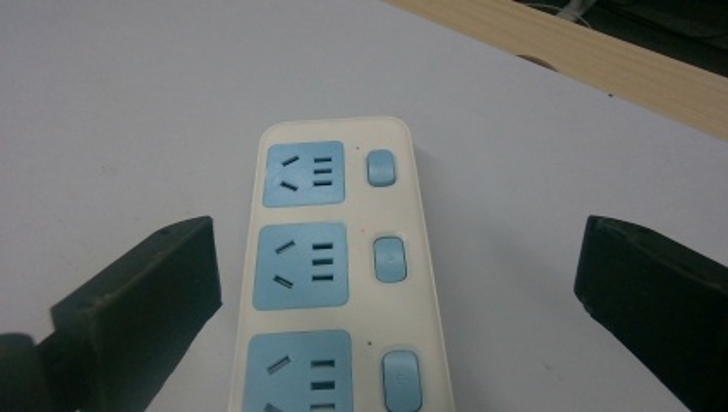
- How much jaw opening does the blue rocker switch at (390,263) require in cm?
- 1.1 cm
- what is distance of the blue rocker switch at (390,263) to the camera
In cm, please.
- 13.8 cm
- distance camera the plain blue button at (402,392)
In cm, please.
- 11.4 cm
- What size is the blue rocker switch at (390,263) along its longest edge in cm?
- 1.7 cm
